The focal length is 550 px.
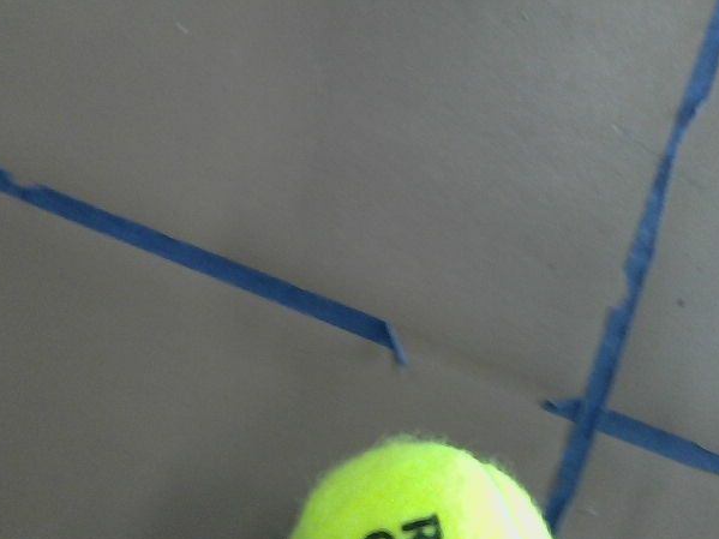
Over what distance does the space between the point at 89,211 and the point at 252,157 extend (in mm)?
77

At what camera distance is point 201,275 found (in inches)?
9.67

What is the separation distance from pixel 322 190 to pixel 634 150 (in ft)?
0.450

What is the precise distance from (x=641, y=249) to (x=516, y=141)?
7.1cm

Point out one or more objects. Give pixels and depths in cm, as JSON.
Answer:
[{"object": "tennis ball", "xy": [424, 505], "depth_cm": 11.1}]

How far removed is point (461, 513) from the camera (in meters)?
0.109

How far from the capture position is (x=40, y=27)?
0.258m

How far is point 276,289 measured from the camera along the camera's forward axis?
0.243 metres

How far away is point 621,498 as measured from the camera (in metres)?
0.229

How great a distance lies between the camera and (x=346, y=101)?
0.248 metres

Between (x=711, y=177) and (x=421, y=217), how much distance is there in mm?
126

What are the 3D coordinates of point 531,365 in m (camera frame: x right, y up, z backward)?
(0.073, -0.041, -0.235)

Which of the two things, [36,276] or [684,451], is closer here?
[684,451]

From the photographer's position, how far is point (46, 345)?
0.810 ft

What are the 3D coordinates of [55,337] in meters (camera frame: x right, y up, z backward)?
(-0.134, -0.030, -0.247)

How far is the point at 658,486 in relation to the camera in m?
0.228
